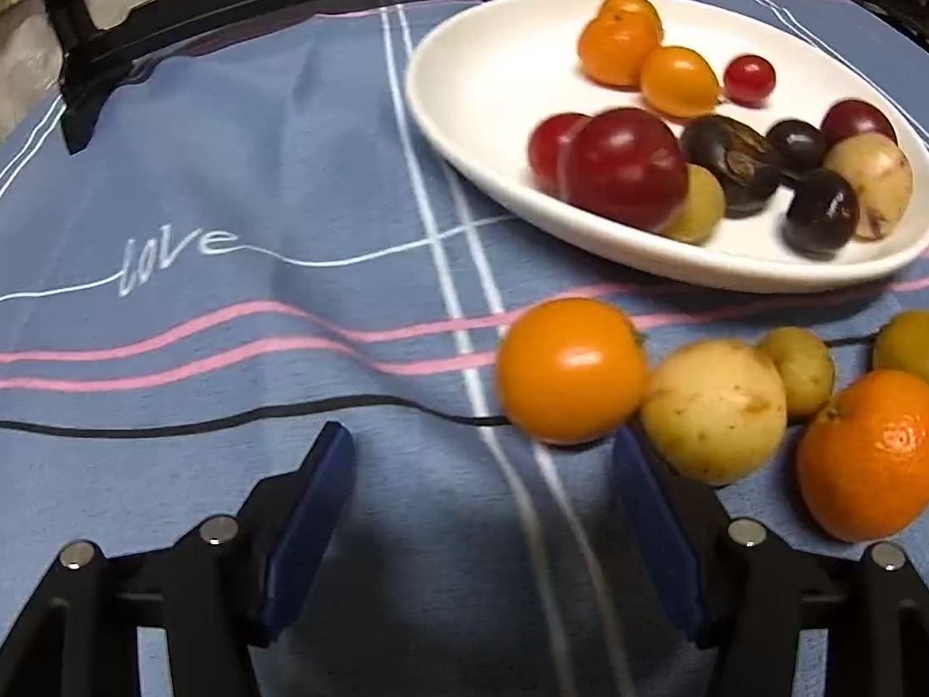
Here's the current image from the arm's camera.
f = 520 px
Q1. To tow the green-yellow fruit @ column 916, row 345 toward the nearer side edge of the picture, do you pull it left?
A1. No.

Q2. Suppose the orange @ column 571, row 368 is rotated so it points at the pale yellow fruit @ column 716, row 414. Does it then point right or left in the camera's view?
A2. Right.

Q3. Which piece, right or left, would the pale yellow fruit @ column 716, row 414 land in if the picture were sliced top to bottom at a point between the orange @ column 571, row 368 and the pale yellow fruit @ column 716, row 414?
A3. Right.

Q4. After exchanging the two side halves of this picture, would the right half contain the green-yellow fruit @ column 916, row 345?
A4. No.

